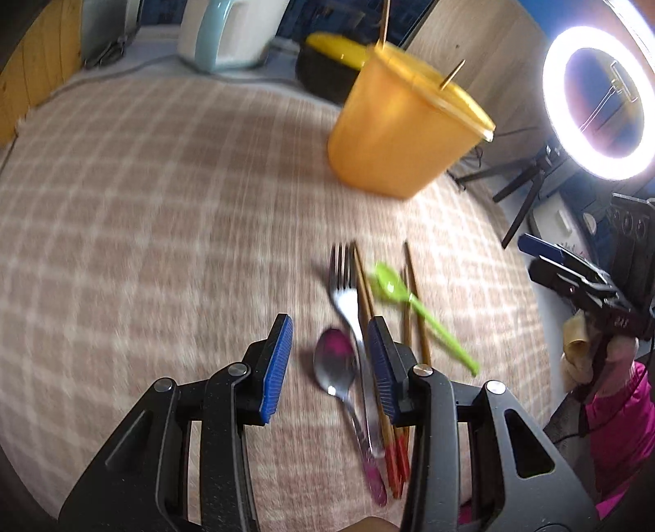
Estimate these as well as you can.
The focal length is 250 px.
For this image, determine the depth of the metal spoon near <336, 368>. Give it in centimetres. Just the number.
16.4
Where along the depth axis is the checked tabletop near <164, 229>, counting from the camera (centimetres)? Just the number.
16.1
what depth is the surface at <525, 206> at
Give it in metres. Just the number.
0.331
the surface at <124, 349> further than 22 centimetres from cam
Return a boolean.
False
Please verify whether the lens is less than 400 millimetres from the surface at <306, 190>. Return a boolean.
True
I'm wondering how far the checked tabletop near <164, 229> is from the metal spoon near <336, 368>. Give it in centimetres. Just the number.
16.3
